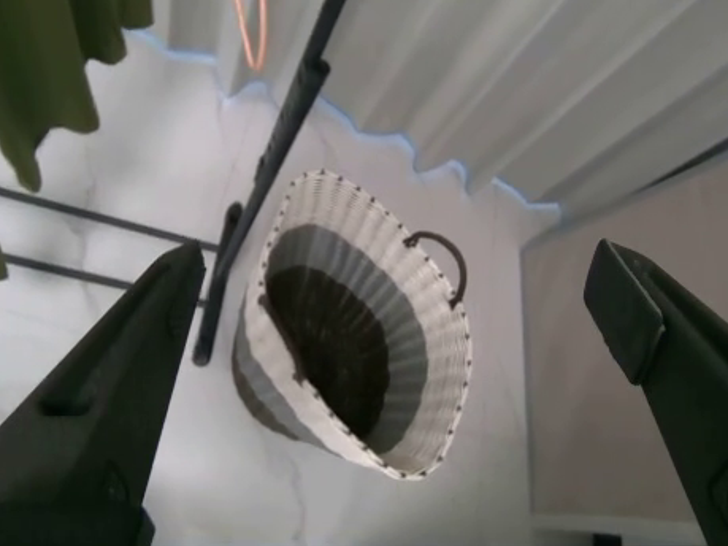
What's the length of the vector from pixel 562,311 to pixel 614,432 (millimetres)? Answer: 366 millimetres
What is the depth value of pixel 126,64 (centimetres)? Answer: Its depth is about 131.3 centimetres.
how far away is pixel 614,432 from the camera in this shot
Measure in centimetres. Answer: It's roughly 121.0 centimetres from the lens.
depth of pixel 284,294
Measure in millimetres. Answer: Its depth is about 1136 millimetres.
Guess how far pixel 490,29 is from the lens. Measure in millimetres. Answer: 1176 millimetres, roughly.
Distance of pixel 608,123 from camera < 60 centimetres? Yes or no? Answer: no
